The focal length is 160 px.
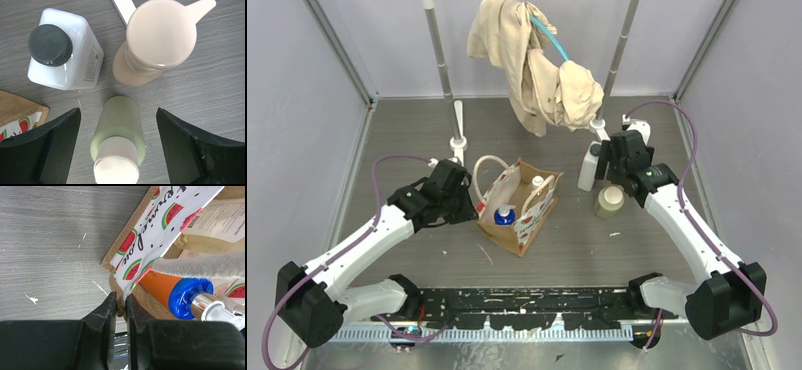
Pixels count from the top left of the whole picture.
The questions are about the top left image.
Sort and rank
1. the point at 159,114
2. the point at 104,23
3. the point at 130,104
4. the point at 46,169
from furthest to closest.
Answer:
1. the point at 104,23
2. the point at 130,104
3. the point at 159,114
4. the point at 46,169

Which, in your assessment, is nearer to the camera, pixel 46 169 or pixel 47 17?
pixel 46 169

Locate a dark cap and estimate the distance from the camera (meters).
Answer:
[67, 59], 0.142 meters

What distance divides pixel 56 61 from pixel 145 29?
0.081 metres

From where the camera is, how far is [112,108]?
0.742 ft

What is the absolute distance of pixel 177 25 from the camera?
0.102 m

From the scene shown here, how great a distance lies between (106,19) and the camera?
30.6 cm

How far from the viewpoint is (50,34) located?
5.15 inches

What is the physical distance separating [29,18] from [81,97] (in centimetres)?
18.6

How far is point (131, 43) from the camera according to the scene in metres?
0.104

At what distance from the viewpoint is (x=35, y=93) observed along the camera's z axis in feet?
1.020

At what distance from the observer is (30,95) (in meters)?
0.311

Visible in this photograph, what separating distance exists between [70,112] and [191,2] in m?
0.314

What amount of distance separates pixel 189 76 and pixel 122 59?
0.620 ft

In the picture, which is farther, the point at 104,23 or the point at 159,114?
the point at 104,23

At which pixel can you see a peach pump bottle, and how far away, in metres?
(160, 40), 0.103 metres

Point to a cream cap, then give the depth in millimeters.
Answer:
[116, 164], 117 millimeters

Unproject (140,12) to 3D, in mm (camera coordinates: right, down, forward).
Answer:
(12, -51, 102)

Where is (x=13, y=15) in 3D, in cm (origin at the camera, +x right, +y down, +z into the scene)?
(-21.4, -15.0, 30.4)

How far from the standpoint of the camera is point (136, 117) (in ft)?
0.721
